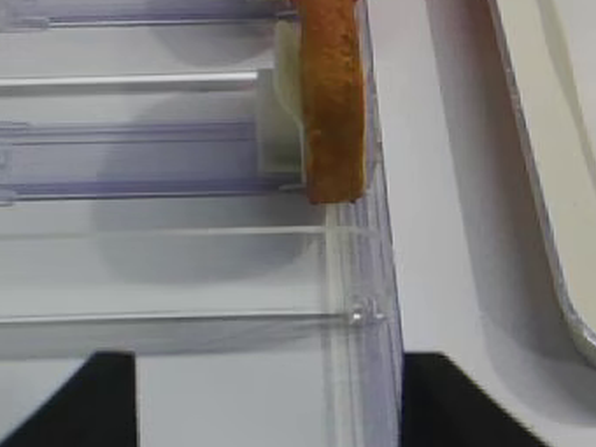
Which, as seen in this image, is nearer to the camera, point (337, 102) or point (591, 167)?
point (337, 102)

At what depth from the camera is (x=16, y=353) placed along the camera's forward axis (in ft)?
1.030

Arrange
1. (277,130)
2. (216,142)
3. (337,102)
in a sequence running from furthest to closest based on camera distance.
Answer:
(216,142) > (277,130) > (337,102)

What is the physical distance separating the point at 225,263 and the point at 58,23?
0.509ft

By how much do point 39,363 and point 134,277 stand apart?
0.047 metres

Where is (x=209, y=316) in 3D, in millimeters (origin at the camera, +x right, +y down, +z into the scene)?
(-33, 35, 322)

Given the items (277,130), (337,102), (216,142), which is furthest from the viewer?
(216,142)

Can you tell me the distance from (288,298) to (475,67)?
0.143m

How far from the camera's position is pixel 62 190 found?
0.352 m

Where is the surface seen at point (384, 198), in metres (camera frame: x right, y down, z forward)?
(0.035, -0.010, 0.348)

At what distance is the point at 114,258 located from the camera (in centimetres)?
33.4

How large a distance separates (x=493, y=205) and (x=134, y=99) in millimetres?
161

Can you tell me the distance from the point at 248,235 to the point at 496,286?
3.85 inches

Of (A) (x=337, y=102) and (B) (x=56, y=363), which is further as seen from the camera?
(B) (x=56, y=363)

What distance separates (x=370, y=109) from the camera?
36.2cm

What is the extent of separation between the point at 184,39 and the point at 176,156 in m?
0.068

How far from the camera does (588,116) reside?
366 millimetres

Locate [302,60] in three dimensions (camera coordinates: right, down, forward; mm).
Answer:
(1, -48, 253)

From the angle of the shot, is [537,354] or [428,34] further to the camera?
[428,34]

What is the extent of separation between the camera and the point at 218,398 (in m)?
0.307

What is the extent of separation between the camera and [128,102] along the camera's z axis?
376mm

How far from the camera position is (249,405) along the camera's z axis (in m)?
0.305

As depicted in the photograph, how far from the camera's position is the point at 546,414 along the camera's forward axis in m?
0.307
